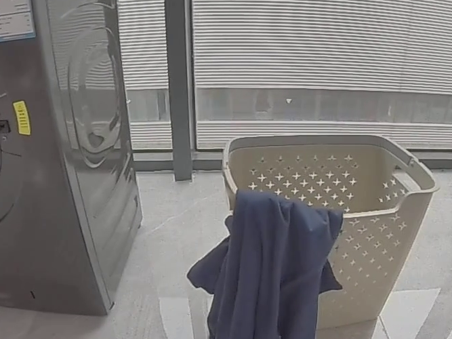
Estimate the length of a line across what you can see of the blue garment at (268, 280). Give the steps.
Real span ~ 28.6 cm
Opposite edges: (187, 278), (339, 282)
Span in pixels = sqrt((339 - 187)**2 + (282 - 278)**2) = 152 px
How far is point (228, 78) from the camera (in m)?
1.276
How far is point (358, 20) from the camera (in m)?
1.170
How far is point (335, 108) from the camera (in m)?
1.337
